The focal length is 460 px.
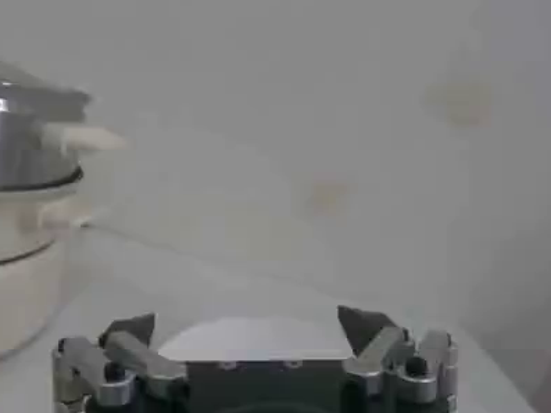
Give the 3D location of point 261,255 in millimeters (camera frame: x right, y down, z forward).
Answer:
(-24, 77, 720)

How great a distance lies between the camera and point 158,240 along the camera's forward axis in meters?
0.72

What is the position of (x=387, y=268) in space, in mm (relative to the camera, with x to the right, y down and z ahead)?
(168, 94, 716)

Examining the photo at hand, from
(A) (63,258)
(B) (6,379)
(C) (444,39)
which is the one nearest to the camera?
(B) (6,379)

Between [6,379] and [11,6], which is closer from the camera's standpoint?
[6,379]

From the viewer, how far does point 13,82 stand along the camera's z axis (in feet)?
0.97

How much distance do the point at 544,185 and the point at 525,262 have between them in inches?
4.55

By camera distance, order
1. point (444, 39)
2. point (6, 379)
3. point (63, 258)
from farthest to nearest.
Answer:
point (444, 39), point (63, 258), point (6, 379)

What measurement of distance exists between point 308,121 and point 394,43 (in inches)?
6.11

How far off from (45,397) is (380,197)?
1.688 feet

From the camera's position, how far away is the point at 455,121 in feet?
2.20

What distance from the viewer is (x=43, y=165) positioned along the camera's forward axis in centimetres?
33.3

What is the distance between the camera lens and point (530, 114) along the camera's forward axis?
2.176ft

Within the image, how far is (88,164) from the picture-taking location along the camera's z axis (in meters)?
0.70

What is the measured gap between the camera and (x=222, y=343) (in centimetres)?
44.4

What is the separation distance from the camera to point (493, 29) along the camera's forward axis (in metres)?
0.65

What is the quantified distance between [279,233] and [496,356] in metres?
0.39

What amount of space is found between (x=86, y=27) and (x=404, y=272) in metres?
0.61

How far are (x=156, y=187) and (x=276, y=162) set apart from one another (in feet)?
0.63

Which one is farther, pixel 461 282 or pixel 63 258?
pixel 461 282

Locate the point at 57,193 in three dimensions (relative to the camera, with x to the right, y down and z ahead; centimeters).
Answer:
(-17.2, -1.1, 34.7)

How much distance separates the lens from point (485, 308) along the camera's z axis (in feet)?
2.37
